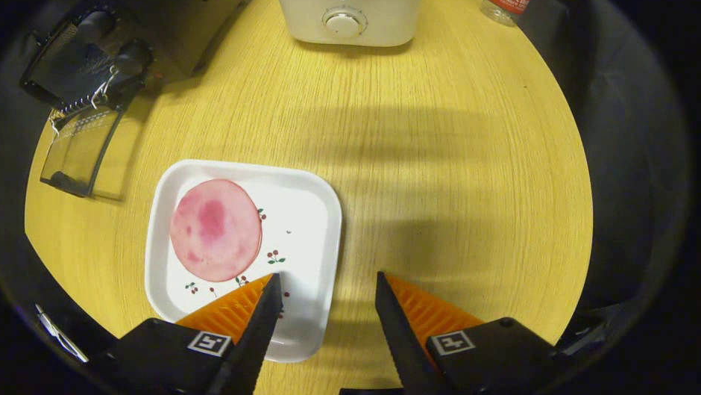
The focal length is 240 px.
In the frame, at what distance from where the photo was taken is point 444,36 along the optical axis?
0.192 meters

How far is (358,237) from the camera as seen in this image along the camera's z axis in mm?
152

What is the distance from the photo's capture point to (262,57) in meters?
0.193

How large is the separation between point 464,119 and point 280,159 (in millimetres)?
148

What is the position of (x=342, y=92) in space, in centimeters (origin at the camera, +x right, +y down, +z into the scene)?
(-0.5, -9.7, 17.7)

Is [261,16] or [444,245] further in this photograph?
[261,16]

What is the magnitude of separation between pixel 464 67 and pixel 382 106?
107 millimetres

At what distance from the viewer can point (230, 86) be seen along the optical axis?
7.31 inches

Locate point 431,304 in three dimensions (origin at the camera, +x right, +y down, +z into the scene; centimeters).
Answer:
(4.2, 6.4, 10.8)

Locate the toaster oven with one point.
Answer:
(162,10)

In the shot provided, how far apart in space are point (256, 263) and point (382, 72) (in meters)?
0.203

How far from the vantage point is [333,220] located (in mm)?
149

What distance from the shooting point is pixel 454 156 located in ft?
0.527

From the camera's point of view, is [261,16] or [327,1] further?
[261,16]

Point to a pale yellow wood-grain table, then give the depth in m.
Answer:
(447, 152), 0.162 m

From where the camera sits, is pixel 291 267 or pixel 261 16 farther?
pixel 261 16

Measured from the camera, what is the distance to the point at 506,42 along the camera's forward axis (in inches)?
7.51

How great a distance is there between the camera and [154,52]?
0.410ft
